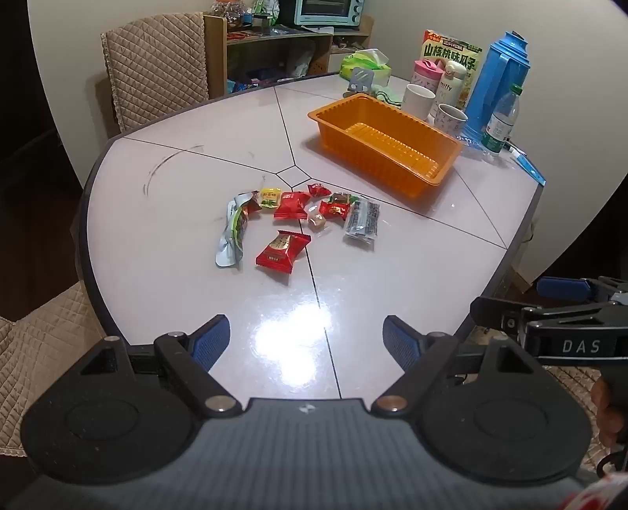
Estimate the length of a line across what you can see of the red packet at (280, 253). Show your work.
Real size: about 5.6 cm
Endpoints: (272, 268), (293, 232)
Apparent size = sqrt((293 - 272)^2 + (268 - 232)^2) = 42 px
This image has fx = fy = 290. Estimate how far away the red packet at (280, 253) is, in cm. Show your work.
Depth = focal length * real size / apparent size = 290 * 5.6 / 42 = 38.7 cm
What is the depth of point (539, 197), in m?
0.604
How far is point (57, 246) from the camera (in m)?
1.137
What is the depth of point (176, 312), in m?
0.333
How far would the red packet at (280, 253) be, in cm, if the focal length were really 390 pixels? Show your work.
Depth = focal length * real size / apparent size = 390 * 5.6 / 42 = 52.0 cm
